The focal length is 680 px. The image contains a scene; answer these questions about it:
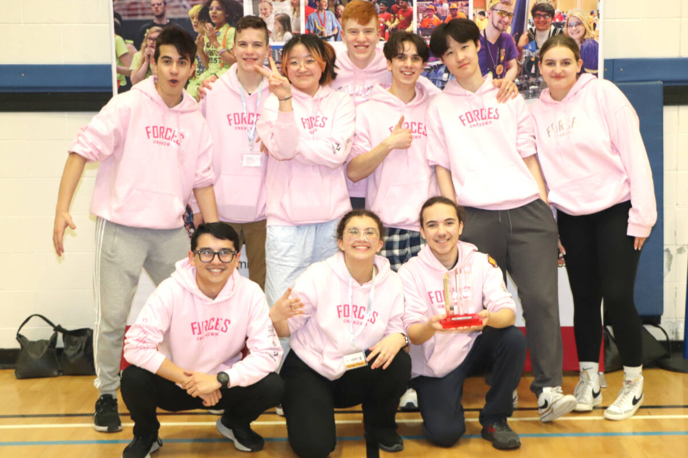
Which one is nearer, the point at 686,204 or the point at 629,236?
the point at 629,236

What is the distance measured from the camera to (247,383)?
300 cm

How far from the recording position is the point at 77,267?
4.68 meters

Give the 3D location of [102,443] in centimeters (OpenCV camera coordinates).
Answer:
(-117, 104, 329)

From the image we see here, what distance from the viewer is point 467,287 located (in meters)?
3.16

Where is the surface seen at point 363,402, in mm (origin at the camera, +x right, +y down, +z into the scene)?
(92, 832, 3248)

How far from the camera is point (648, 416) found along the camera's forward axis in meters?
3.52

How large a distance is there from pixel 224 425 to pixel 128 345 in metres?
0.68

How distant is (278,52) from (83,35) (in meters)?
1.36

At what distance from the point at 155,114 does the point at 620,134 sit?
7.78 feet

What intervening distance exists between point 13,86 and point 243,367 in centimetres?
278

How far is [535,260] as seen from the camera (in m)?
3.45

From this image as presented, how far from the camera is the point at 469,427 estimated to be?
11.3ft

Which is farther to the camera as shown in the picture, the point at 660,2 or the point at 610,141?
the point at 660,2

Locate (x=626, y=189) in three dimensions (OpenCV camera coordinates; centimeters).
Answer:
(144, -20, 346)

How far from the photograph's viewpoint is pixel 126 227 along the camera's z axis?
134 inches

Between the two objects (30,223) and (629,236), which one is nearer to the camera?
(629,236)

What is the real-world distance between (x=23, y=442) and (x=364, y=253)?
1904 mm

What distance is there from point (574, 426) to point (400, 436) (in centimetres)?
91

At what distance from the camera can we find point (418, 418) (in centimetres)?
360

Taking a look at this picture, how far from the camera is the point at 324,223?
11.5 feet
